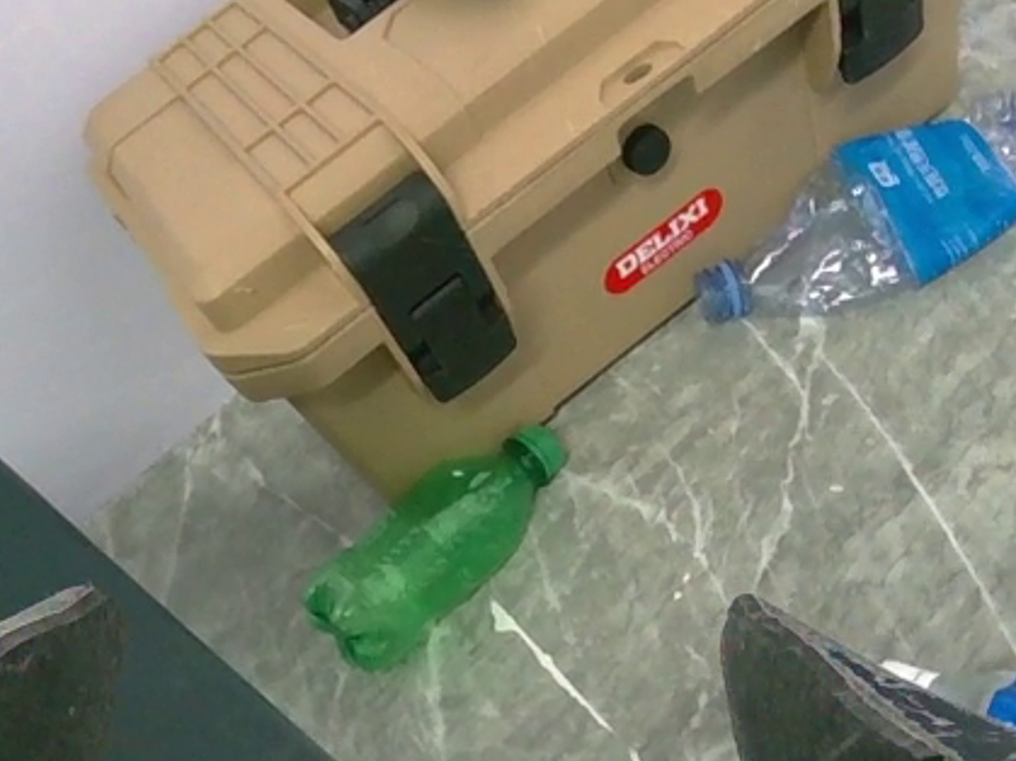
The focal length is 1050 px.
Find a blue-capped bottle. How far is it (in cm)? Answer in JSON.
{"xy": [915, 192], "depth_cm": 54.6}
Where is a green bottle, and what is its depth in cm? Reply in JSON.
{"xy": [437, 548], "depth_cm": 53.3}
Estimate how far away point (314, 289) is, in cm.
44.6
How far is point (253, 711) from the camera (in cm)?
35.7
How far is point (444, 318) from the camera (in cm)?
47.0
